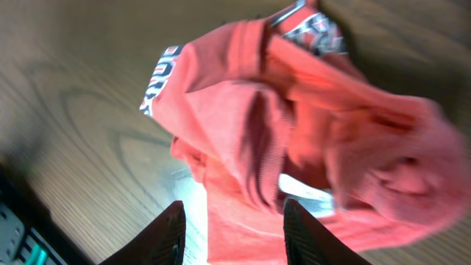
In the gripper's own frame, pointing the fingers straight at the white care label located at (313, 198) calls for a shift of 5.5 centimeters right and 3.9 centimeters down.
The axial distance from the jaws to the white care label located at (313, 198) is 5.9 centimeters.
